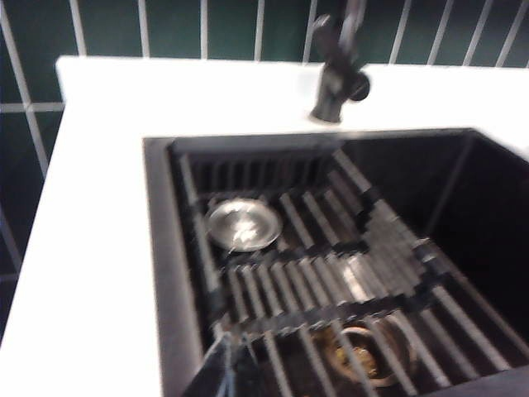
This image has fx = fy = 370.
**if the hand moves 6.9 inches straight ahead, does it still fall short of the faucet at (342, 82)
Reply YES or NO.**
YES.

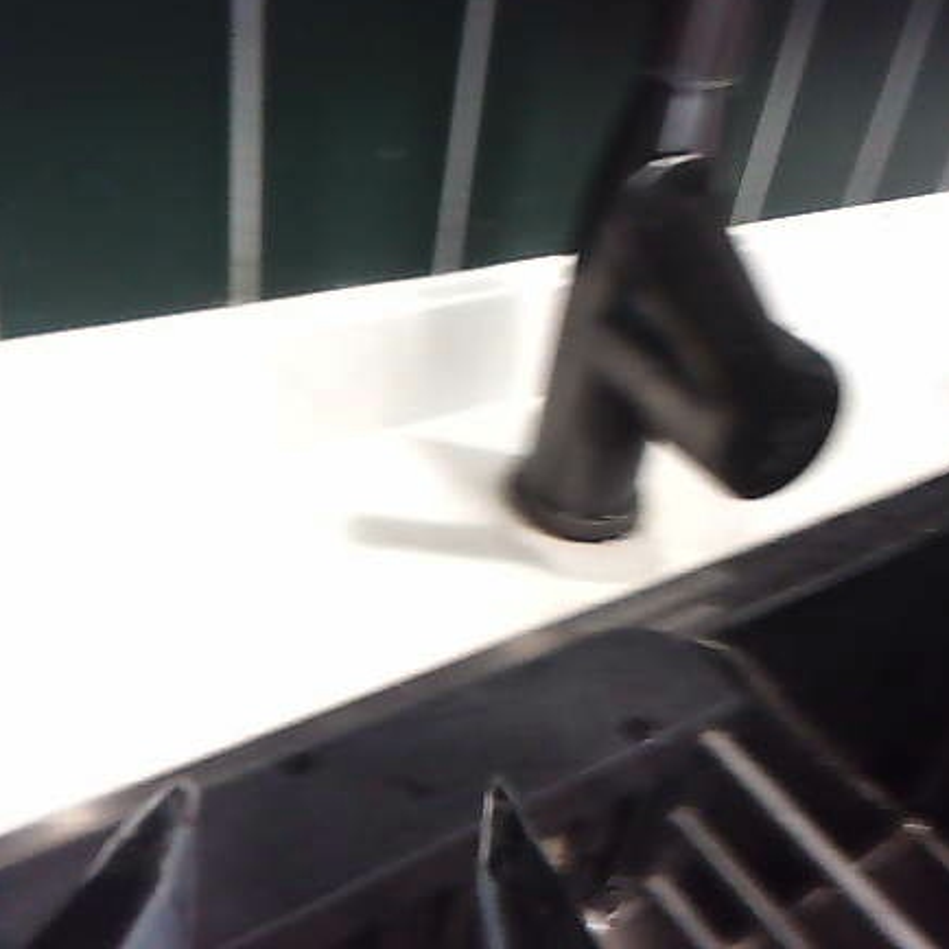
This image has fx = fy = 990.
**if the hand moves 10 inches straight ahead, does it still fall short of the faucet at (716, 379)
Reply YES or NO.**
NO.

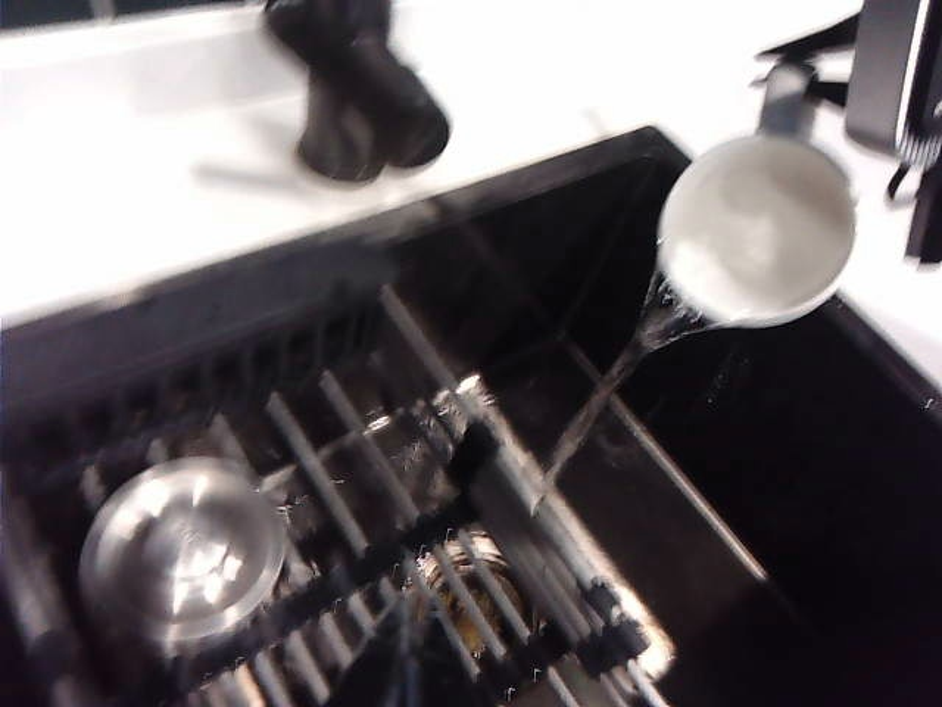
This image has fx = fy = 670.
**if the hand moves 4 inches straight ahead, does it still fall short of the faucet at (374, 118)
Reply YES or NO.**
YES.

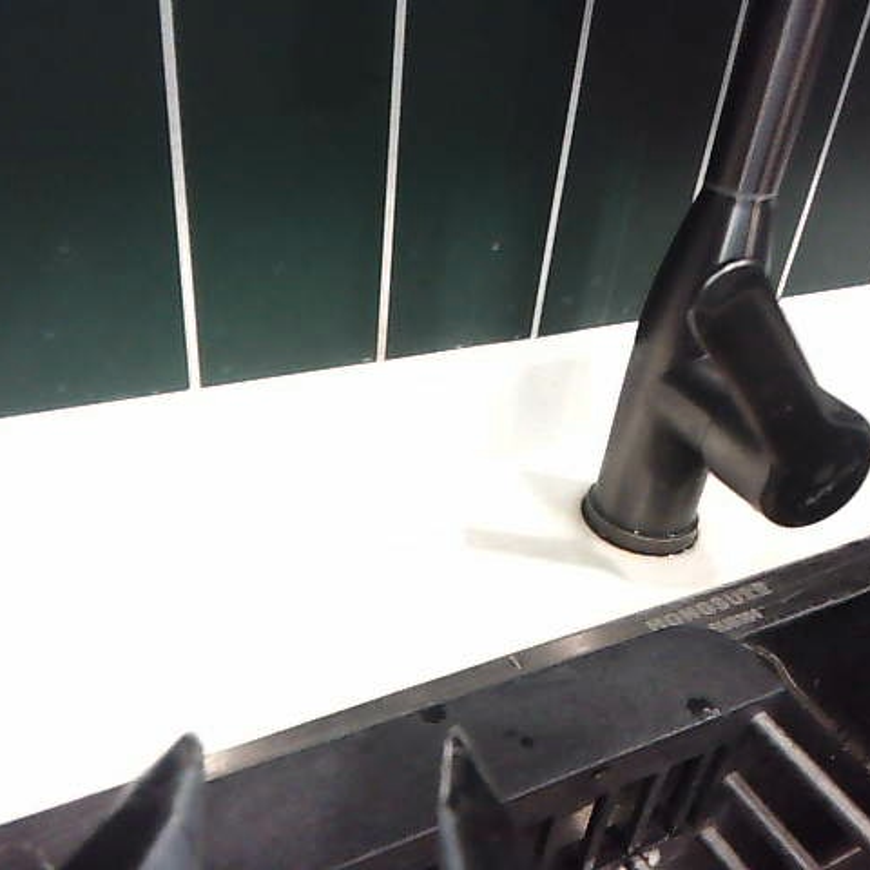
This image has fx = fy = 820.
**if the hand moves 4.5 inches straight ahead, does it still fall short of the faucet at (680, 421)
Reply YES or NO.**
YES.

